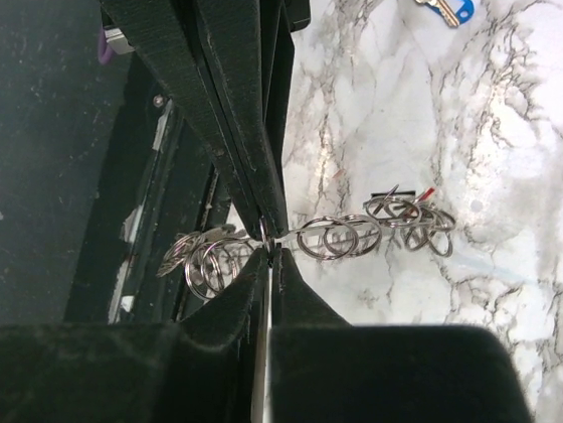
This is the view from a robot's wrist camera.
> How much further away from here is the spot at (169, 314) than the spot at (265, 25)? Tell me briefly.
It's 25.5 centimeters deeper.
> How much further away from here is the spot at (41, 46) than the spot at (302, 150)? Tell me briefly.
It's 10.8 centimeters deeper.
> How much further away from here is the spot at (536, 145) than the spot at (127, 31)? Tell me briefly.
It's 19.5 centimeters deeper.
